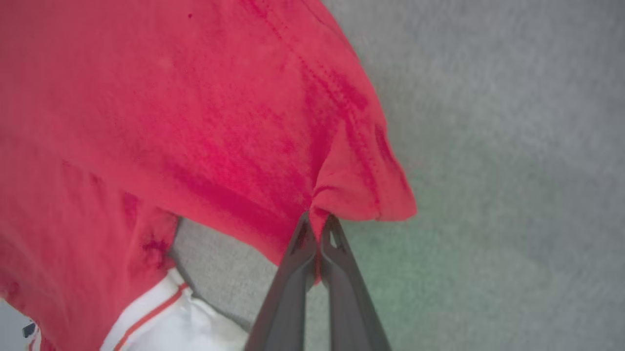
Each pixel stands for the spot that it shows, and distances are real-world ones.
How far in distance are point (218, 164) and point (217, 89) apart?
39 millimetres

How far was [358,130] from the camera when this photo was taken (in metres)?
0.114

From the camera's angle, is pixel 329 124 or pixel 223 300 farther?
pixel 223 300

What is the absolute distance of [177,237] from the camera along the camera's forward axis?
148mm

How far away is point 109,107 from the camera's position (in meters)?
0.137

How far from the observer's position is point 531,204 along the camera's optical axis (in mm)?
121

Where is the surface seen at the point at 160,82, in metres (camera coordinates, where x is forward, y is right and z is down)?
(0.128, -0.081, -0.050)

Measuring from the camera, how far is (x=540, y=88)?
116mm

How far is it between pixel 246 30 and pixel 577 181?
0.186 meters

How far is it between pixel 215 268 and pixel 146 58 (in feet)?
0.415

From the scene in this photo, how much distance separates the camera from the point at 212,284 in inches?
5.93

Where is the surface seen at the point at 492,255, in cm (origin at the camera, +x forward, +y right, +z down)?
(12.5, 9.6, 4.3)

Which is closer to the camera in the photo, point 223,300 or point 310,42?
point 310,42

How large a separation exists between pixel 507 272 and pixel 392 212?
7.2 centimetres

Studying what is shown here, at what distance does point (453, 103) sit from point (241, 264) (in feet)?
0.477

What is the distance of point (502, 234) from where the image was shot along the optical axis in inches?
4.85

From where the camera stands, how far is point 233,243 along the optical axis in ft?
0.459

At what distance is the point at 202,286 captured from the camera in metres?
0.152

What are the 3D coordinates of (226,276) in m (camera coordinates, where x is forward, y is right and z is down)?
(0.147, -0.052, 0.062)
